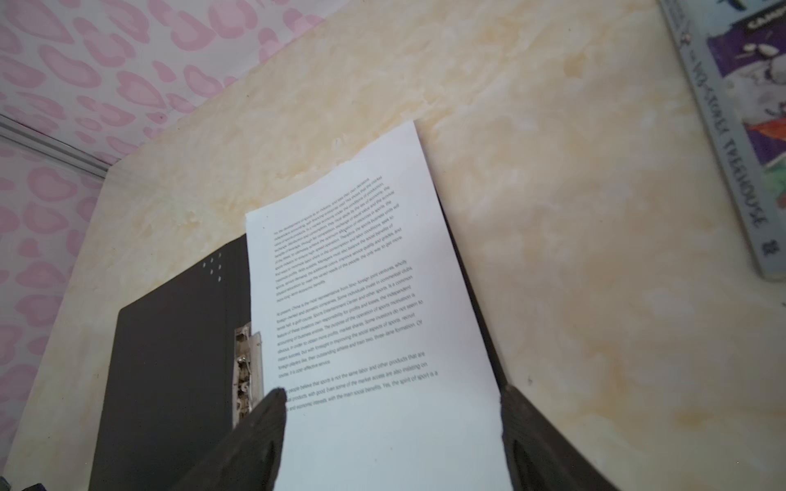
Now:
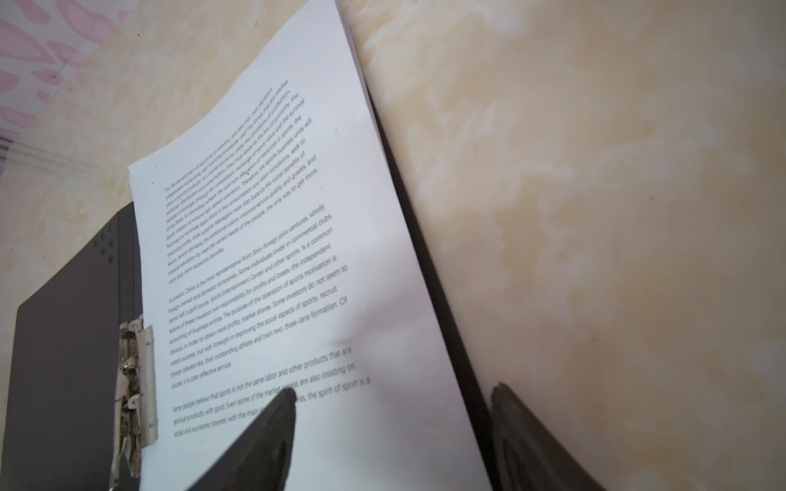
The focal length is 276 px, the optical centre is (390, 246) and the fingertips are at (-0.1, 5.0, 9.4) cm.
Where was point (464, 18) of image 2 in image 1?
[497, 119]
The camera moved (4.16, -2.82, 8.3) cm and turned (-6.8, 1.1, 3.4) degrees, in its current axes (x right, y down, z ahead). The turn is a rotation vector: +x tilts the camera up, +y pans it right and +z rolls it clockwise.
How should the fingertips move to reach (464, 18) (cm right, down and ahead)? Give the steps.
Same point in image 1: (497, 119)
Lens distortion: small
Without the rotation = (497, 119) rotated by (6.8, -1.1, -3.4) degrees = (489, 71)
Parallax in y = 71 − 18 = 53 px
Pixels from centre = 71 − 246 = -175 px
Depth = (focal length × move down − pixels from centre × move ahead) / parallax = (276 × (-2.82) − (-175) × 8.3) / 53 = (-778.32 − (-1452.5)) / 53 = 674.18 / 53 = 12.7 cm
Right of the camera ≈ 3.4 cm
Down from the camera ≈ -9.9 cm
Offset = (right, down, depth) − fingertips = (3.4, -9.9, 12.7) − (-0.1, 5.0, 9.4) = (3.5, -14.9, 3.3) cm
Between the fingers? no
